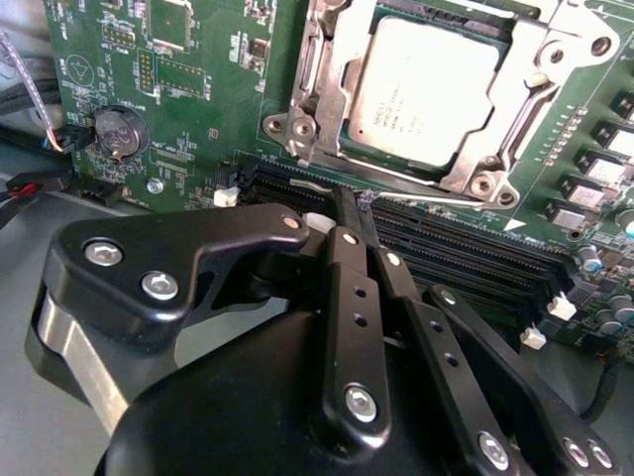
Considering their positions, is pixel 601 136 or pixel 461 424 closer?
pixel 461 424

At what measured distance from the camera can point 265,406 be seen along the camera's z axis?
0.064m

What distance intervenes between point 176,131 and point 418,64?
0.333 ft

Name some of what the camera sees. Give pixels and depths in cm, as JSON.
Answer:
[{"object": "silvery cpu cover", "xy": [476, 172], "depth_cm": 14.3}, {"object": "thin metal locking lever", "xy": [436, 198], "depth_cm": 15.5}]

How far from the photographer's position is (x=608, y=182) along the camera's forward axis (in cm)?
13.5

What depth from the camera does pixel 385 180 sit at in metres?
0.156

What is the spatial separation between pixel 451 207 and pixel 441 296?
2.15 inches

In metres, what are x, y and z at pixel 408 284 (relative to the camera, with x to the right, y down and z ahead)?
(0.027, 0.014, 0.115)

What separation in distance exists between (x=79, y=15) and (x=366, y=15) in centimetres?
10.9

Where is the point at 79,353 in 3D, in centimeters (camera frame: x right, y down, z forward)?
(-4.2, 2.1, 6.9)

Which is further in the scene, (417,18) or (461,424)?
(417,18)

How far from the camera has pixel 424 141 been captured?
0.451ft

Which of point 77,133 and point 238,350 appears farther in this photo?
point 77,133

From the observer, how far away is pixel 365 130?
0.140 m

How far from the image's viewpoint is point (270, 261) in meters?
0.107

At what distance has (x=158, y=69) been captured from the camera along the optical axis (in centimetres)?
15.2

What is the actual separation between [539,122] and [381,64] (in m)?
0.056

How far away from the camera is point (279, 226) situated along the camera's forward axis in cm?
10.7
